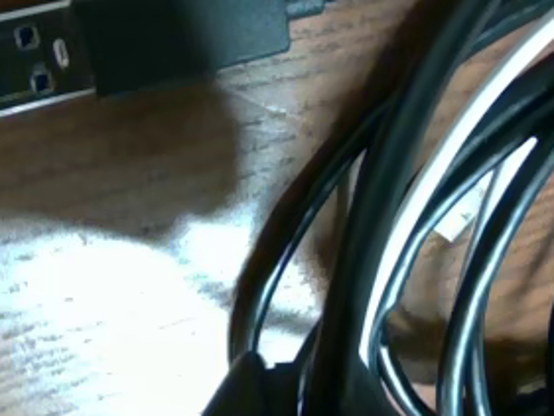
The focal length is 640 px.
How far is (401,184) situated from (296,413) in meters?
0.034

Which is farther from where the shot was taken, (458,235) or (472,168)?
(458,235)

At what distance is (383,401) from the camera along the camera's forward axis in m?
0.078

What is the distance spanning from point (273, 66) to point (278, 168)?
0.72 inches

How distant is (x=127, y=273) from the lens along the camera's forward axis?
107 mm

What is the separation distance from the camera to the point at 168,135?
0.315 feet

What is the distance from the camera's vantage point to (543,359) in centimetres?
17.2

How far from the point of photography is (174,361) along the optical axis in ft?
0.401

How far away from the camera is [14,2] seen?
78mm

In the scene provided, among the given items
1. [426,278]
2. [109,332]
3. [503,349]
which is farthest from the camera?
[503,349]

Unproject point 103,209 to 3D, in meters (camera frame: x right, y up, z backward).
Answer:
(-0.026, 0.000, -0.099)

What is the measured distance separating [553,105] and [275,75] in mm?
45

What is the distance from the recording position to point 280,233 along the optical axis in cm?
11.5

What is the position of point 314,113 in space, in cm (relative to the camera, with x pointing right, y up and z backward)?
(0.6, 1.5, -10.3)

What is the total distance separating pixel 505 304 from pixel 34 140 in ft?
0.371

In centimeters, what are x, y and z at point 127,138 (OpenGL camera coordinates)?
(-2.2, 1.0, -9.4)

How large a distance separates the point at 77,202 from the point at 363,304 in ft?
0.147

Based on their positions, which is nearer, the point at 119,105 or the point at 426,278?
the point at 119,105

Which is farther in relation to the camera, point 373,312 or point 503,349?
point 503,349

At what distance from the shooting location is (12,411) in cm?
11.4

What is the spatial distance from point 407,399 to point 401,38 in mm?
76

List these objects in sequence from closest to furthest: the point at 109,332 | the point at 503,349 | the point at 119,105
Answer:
the point at 119,105 < the point at 109,332 < the point at 503,349

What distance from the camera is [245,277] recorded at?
0.117m
